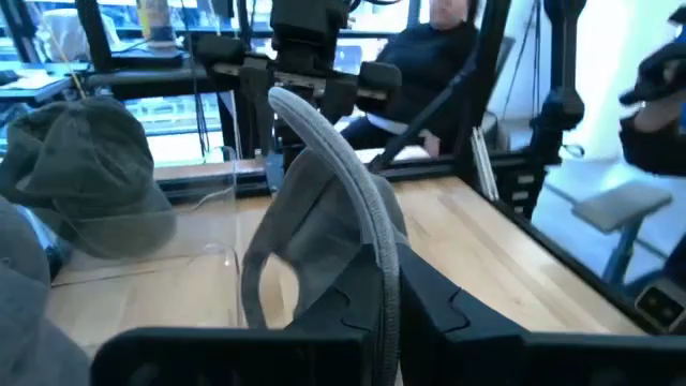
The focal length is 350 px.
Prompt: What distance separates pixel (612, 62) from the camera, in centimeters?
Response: 271.1

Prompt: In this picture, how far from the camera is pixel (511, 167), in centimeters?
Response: 81.2

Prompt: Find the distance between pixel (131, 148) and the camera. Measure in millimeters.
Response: 486

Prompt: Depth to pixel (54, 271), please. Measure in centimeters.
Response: 46.6

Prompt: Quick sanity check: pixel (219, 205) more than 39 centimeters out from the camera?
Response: yes

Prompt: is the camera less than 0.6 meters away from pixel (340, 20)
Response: yes

